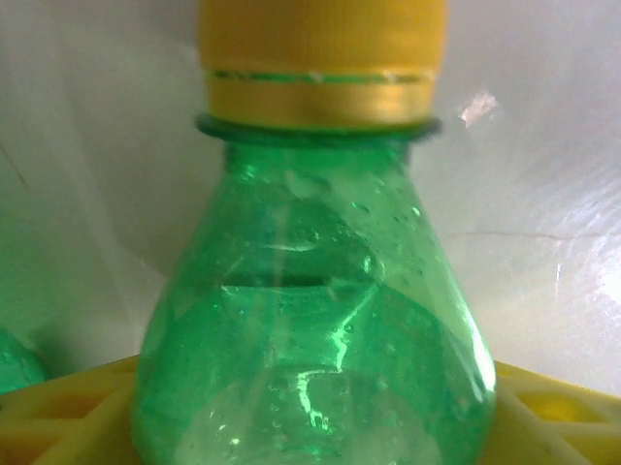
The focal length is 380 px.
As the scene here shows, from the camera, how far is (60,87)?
6.9 centimetres

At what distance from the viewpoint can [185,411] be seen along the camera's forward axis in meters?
0.055

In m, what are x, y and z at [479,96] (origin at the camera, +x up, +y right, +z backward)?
(0.025, 0.032, -0.070)

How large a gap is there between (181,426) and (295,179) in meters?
0.043

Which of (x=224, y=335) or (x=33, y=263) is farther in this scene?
(x=33, y=263)

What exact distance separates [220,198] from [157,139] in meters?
0.017

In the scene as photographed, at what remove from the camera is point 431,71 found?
0.064 m

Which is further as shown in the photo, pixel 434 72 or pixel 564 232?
pixel 564 232

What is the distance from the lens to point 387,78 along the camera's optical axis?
2.31 inches

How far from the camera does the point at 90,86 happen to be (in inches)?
2.71

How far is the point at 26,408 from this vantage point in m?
0.064

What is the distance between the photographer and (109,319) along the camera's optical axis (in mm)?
101

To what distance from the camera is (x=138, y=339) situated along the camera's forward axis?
0.106 metres

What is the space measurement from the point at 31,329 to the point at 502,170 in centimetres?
12.5

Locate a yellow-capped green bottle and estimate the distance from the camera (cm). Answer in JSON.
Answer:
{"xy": [310, 320], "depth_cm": 5.7}

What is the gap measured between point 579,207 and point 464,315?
36mm

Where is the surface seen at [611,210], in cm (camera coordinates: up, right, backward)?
(0.5, 6.8, -8.4)
